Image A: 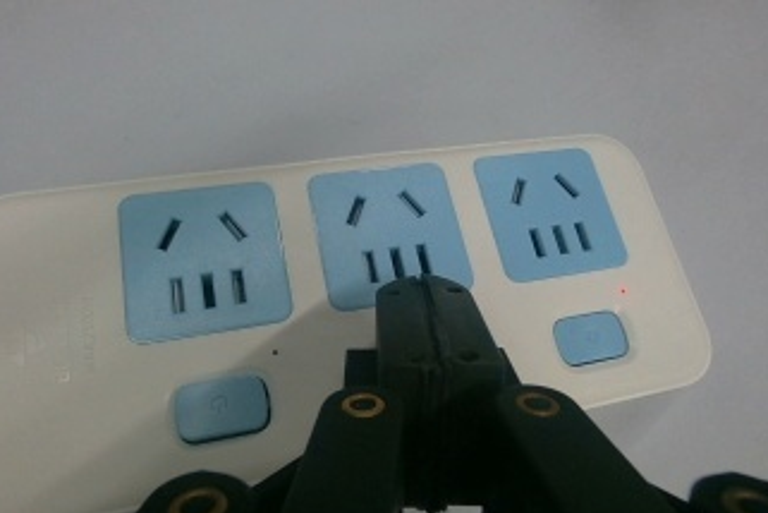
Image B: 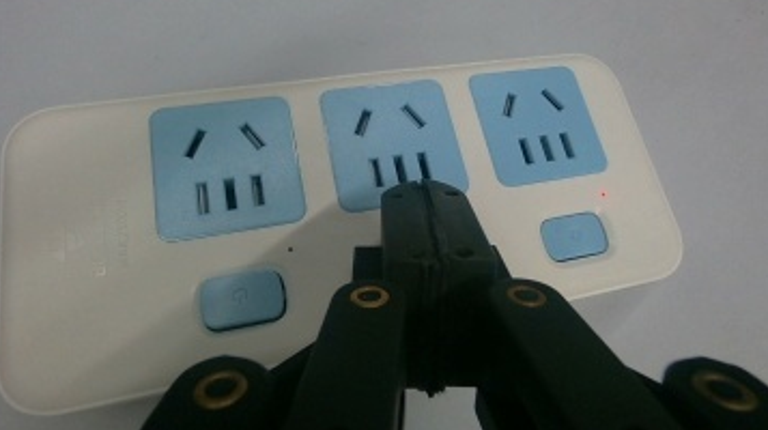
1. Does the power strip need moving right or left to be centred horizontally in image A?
right
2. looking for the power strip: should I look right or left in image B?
left
